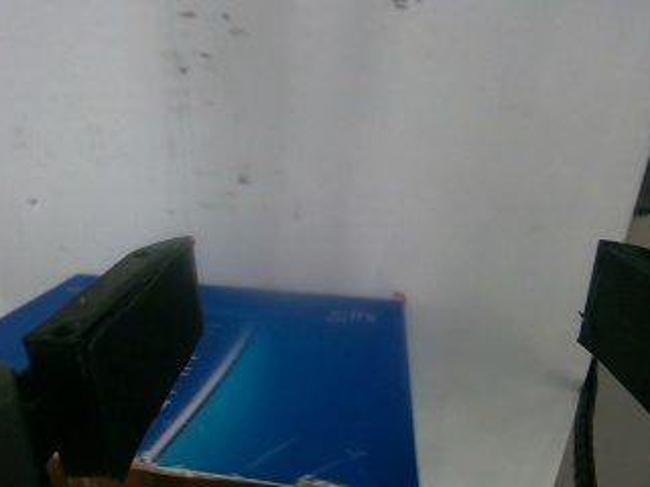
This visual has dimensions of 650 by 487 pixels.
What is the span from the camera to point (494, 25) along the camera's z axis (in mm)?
249

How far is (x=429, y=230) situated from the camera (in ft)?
0.97

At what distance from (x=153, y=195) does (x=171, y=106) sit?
6.3 cm

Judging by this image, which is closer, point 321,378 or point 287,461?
point 287,461

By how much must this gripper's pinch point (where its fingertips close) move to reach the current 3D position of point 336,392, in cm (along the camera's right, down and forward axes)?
(-1.0, 6.7, 10.7)

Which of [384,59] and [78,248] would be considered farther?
[78,248]

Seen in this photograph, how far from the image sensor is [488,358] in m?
0.32

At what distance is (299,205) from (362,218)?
4.3 centimetres

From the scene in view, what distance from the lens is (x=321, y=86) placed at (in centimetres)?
27.2

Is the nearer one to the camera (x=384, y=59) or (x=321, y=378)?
(x=321, y=378)

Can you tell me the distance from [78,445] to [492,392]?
1.067 ft

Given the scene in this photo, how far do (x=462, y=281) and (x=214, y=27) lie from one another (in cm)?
22.9

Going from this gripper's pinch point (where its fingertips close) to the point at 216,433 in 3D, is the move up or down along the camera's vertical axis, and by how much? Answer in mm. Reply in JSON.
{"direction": "down", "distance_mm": 74}

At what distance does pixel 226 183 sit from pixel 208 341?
10.6 centimetres

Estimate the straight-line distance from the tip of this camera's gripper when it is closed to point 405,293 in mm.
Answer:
206

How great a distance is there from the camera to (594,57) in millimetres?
249

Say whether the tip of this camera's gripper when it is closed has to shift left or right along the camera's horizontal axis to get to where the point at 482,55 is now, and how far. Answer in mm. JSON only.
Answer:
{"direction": "right", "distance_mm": 78}

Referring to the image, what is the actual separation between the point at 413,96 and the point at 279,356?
6.83 inches

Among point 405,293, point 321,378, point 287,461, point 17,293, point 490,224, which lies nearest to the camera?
point 287,461

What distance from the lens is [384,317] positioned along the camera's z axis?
0.29 m

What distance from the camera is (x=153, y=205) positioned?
0.31 metres

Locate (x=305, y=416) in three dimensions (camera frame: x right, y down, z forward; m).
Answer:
(-0.009, 0.080, 0.203)

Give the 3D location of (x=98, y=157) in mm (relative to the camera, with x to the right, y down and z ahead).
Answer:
(-152, -58, 305)

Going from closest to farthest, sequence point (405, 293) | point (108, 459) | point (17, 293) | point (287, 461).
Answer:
point (108, 459)
point (287, 461)
point (405, 293)
point (17, 293)

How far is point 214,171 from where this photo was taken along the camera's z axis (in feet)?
0.98

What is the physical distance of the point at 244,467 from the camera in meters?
0.17

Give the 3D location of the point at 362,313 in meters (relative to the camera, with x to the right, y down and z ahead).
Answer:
(0.025, 0.047, 0.293)
